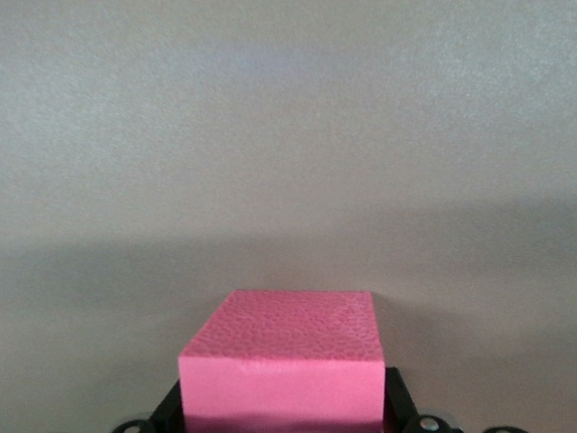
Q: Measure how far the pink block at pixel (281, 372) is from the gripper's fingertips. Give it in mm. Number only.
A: 56
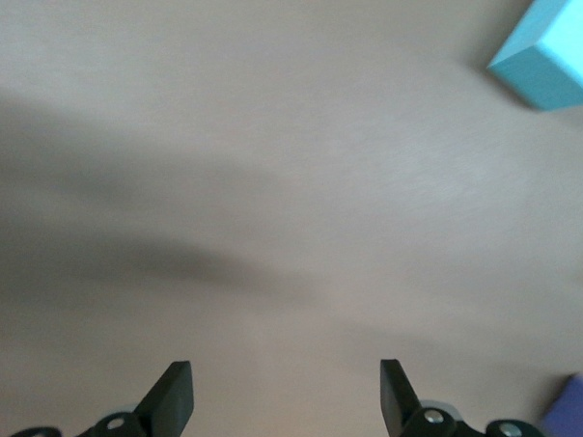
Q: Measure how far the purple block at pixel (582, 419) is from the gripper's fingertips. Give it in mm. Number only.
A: 306
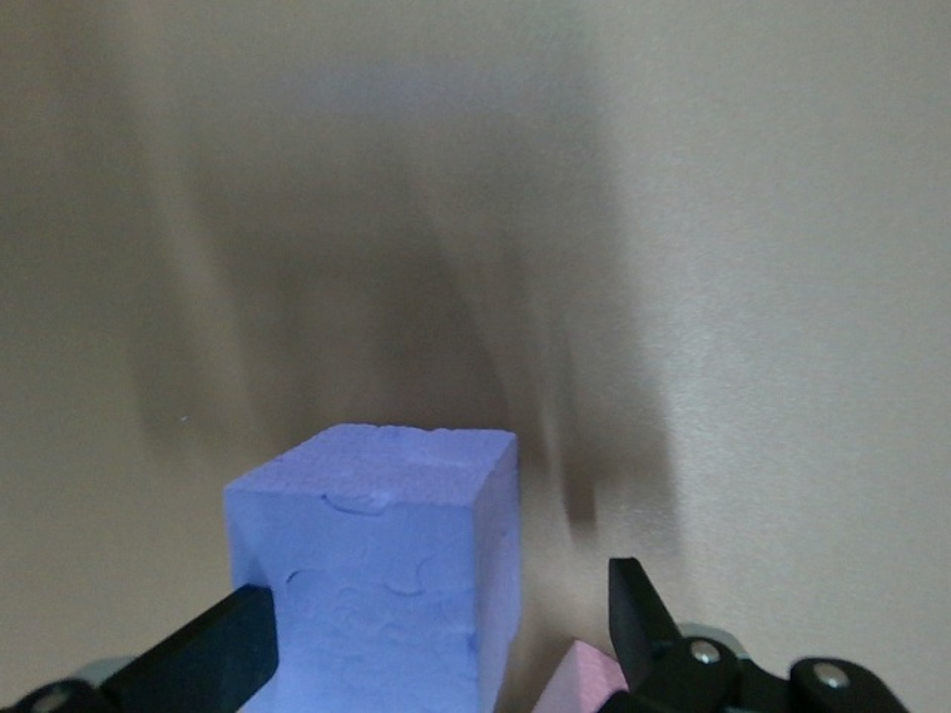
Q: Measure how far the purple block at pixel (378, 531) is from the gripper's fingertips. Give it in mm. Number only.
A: 48
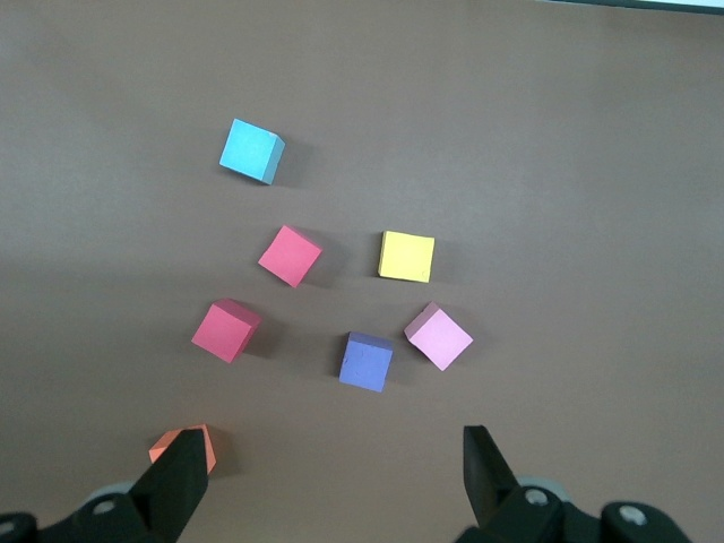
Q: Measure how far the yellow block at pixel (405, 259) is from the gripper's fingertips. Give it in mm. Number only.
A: 411
